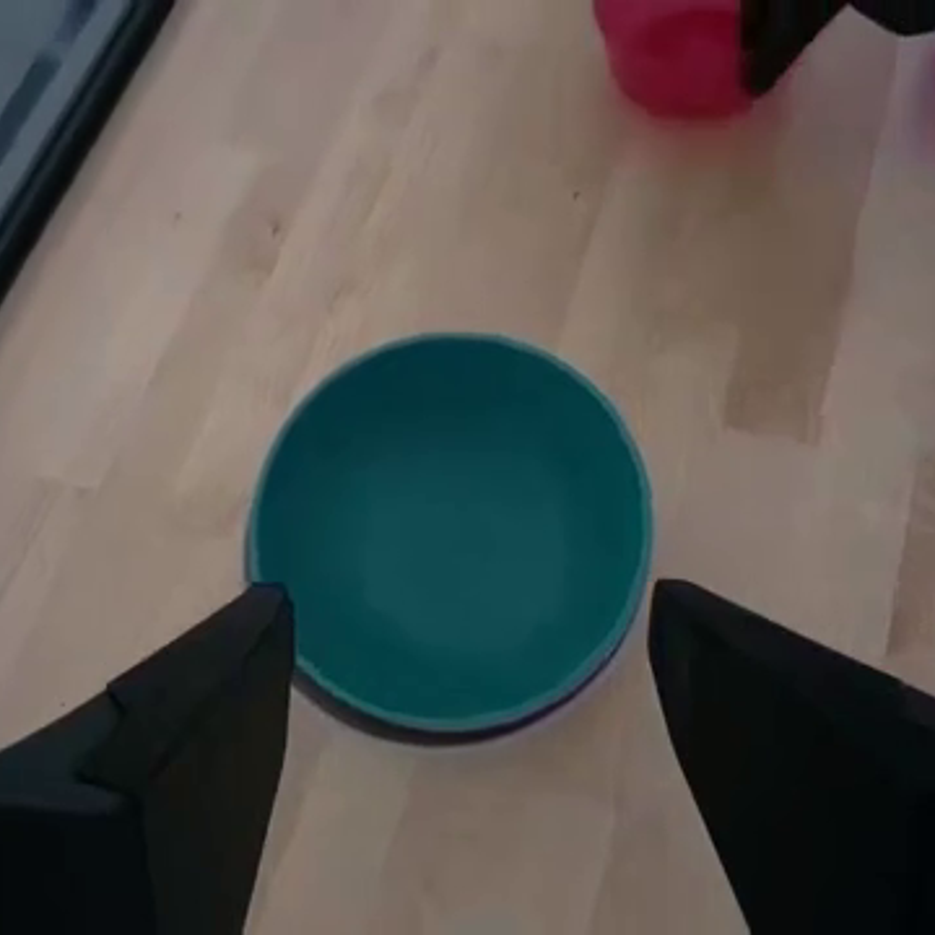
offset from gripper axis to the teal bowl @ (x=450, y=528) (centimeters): right by 0.9 / down by 8.6
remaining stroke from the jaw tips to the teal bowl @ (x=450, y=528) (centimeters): 22.7
